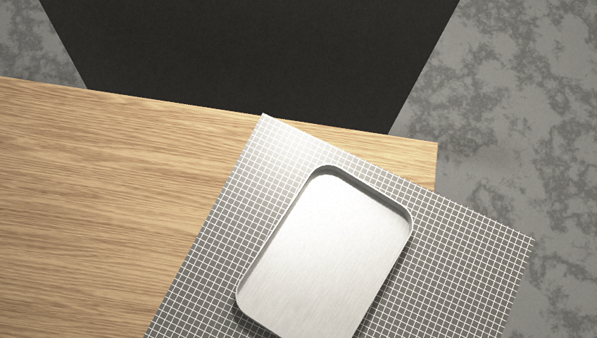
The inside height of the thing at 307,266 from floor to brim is 0.9 inches.
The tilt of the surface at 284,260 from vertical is 90 deg.
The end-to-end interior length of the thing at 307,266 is 11.3 inches.
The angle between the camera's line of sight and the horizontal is 71 deg.
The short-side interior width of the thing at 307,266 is 7.6 inches.
